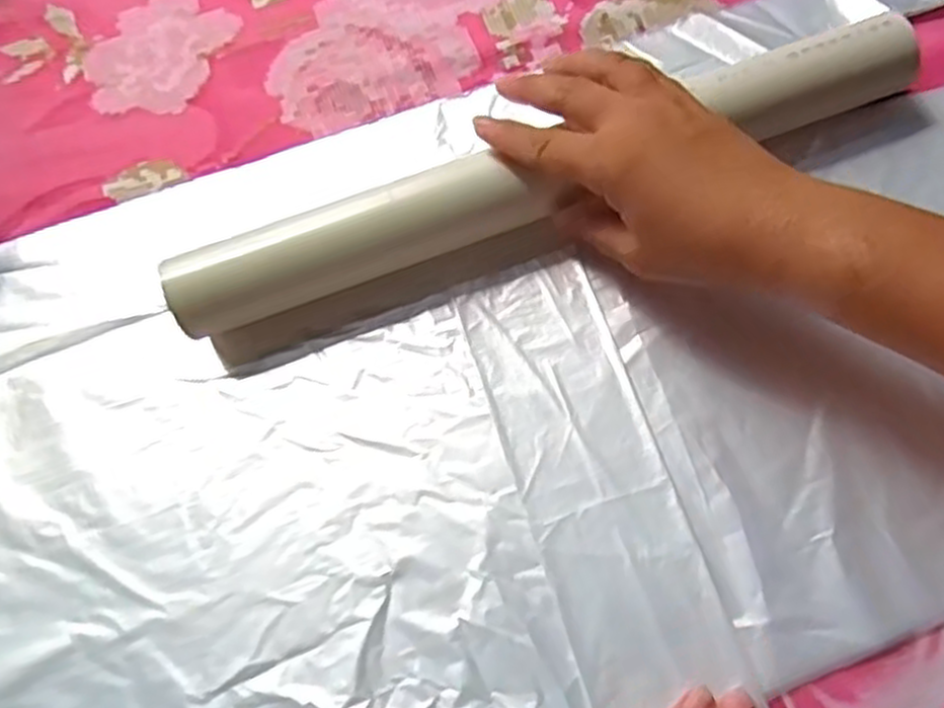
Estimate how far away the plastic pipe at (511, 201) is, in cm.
36.2
